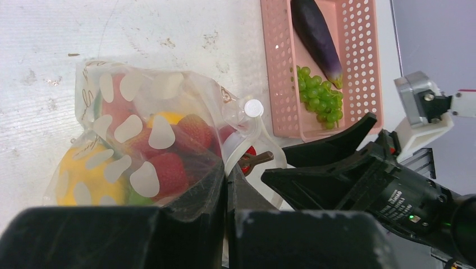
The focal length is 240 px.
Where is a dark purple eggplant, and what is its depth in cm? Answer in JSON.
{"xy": [310, 24], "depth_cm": 43.8}
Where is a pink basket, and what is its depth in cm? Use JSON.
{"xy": [349, 14], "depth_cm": 49.0}
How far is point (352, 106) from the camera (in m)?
0.502
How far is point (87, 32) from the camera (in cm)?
31.3
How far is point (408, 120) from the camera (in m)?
0.202
